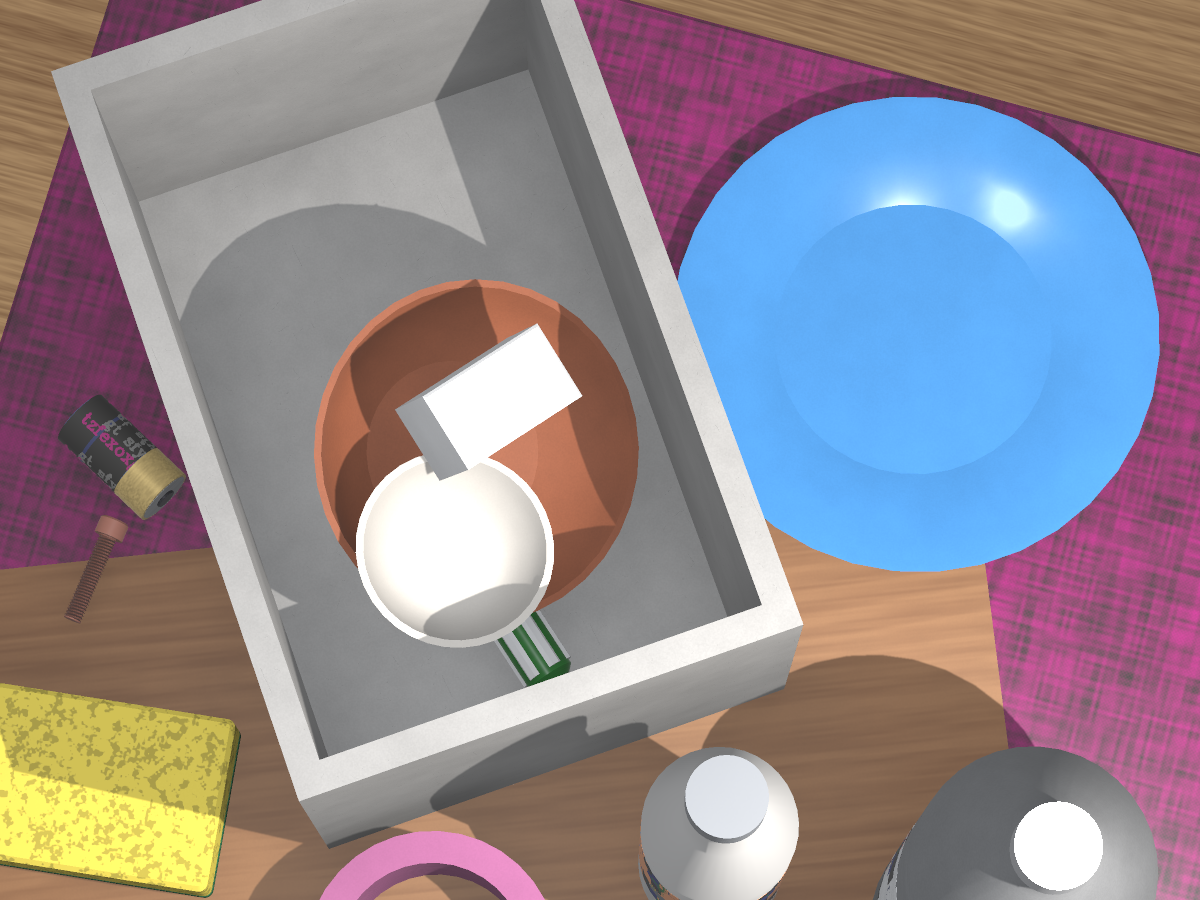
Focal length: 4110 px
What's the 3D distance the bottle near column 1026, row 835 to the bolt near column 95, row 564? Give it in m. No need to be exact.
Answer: 0.5 meters
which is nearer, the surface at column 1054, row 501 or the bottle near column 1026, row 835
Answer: the bottle near column 1026, row 835
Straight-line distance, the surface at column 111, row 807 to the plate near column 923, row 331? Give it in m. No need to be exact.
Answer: 0.4 meters
